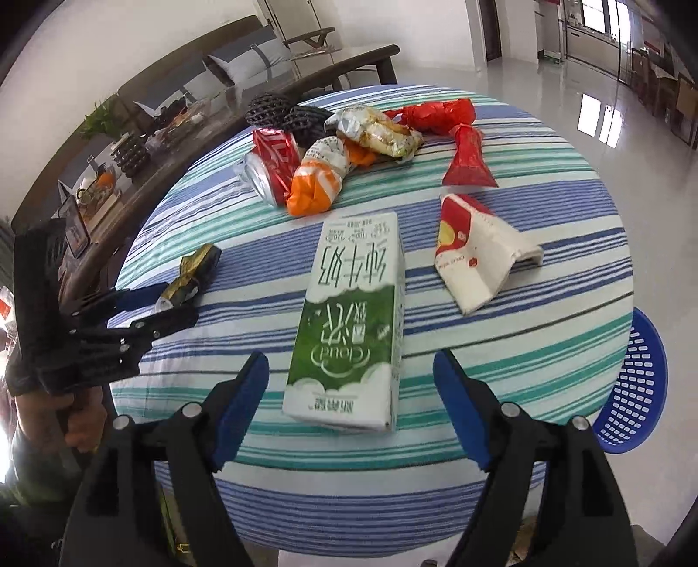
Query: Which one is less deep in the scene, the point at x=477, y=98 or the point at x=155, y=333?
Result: the point at x=155, y=333
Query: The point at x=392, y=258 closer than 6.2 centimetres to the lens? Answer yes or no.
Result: no
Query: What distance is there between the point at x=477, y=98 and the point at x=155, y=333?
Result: 50.5 centimetres
